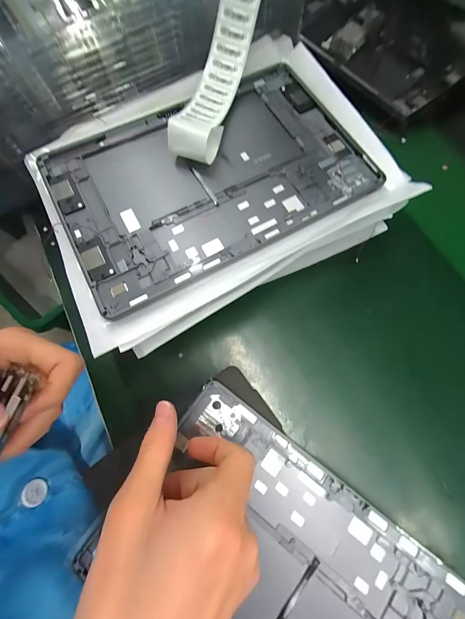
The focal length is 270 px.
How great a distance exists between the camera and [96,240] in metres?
0.216

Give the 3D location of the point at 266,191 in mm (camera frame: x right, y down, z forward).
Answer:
(29, -102, 234)

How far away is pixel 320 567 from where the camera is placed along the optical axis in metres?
0.198

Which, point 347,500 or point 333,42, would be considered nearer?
point 347,500

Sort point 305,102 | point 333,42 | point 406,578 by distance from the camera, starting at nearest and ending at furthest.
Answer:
point 406,578, point 305,102, point 333,42

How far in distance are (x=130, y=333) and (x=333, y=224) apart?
0.188m

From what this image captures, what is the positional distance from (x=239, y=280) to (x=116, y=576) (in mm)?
185

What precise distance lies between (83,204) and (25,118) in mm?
99

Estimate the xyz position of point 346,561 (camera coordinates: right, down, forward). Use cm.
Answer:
(8.4, 18.6, 20.0)

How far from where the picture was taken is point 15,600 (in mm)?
183

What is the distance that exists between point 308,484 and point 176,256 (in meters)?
0.209

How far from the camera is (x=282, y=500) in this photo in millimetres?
212

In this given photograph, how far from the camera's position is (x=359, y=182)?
23.8 centimetres

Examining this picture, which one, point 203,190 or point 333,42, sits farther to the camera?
point 333,42

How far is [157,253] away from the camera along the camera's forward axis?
0.215 meters

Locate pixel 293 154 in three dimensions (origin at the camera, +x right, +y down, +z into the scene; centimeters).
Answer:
(5.4, -13.8, 24.2)

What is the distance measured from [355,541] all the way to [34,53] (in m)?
0.463

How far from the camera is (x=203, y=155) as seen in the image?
8.95 inches

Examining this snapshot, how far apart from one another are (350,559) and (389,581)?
0.029 metres

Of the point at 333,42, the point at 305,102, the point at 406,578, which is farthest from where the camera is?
the point at 333,42

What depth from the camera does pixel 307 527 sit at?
20.6cm

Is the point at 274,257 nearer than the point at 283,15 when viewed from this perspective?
Yes

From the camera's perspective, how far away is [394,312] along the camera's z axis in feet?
0.966
